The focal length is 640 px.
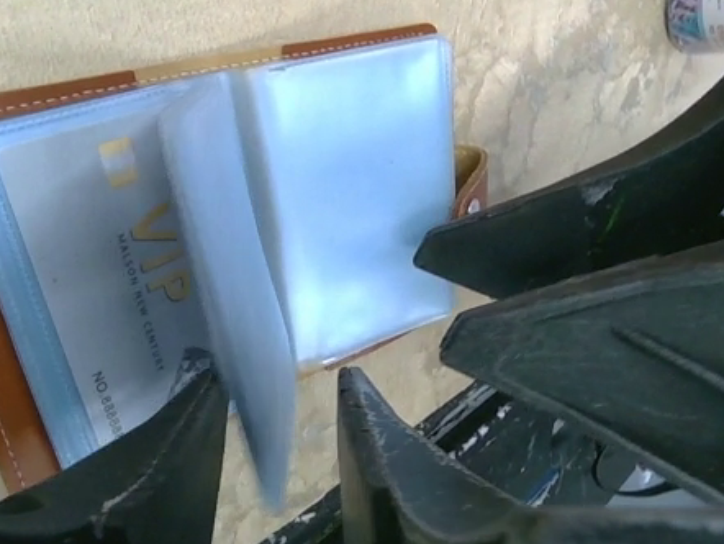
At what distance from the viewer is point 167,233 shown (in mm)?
157

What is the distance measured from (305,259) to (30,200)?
0.076 meters

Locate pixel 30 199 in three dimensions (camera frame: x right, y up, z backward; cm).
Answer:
(-7.2, 1.6, -13.4)

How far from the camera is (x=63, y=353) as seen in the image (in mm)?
146

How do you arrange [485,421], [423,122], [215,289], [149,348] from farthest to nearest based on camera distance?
[485,421], [423,122], [149,348], [215,289]

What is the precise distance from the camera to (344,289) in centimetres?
19.4

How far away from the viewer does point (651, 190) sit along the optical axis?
0.188 meters

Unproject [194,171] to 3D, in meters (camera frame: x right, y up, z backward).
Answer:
(-0.037, 0.022, -0.139)

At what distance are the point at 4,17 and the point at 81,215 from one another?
45 mm

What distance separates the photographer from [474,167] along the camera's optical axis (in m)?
0.231

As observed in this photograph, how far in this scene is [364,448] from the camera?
95 mm

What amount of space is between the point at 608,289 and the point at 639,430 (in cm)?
3.6

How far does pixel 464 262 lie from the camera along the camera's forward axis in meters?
0.196

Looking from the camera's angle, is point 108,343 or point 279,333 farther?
point 279,333

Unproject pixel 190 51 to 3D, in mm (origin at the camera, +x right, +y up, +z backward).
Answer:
(-45, 57, -163)

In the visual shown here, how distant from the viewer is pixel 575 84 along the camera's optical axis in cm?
29.9

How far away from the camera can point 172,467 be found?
3.36 inches

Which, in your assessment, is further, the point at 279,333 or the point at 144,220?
the point at 279,333

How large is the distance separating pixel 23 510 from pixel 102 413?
96mm

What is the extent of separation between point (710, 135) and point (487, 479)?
0.187m

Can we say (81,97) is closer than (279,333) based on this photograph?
Yes

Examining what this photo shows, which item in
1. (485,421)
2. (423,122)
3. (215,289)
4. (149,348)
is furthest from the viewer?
(485,421)

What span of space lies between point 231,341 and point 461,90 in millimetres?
147
